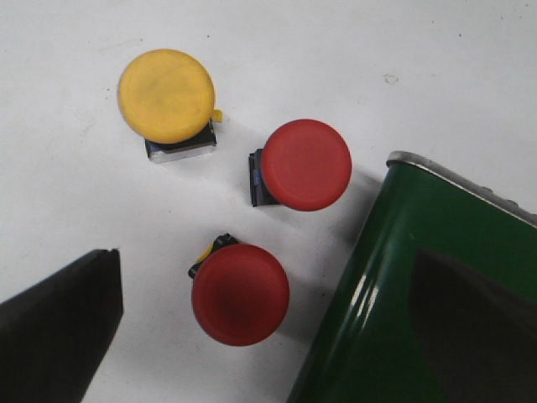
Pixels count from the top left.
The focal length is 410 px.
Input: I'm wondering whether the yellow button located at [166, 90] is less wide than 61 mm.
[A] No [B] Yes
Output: B
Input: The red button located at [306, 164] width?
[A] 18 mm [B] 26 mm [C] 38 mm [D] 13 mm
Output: C
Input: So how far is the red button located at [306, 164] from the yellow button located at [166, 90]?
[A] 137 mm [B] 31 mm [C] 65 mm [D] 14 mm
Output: C
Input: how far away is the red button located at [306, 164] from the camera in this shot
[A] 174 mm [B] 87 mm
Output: A
